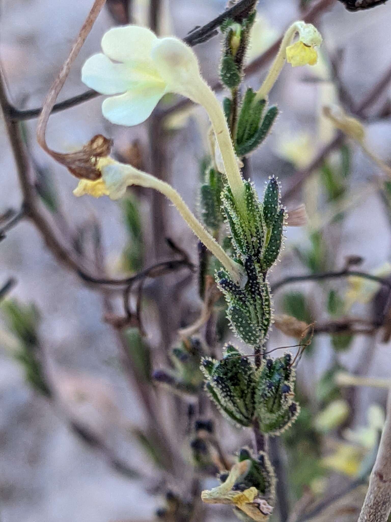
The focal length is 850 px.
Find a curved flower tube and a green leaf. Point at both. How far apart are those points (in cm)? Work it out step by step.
Curved flower tube: pixel (152, 83), depth ≈ 11.2 cm
Green leaf: pixel (244, 115), depth ≈ 11.7 cm
Offset across the image ≈ 1.3 cm
Depth offset = 11.7 - 11.2 = 0.5 cm
Distance = √(offset across the image² + depth offset²) = √(1.3² + 0.5²) = 1.4 cm
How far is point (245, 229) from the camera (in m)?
0.108
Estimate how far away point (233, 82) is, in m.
0.111
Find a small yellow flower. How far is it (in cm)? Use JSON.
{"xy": [139, 178], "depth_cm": 11.4}
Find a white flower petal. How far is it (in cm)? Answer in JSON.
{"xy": [133, 104], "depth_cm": 10.9}
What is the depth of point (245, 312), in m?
0.109
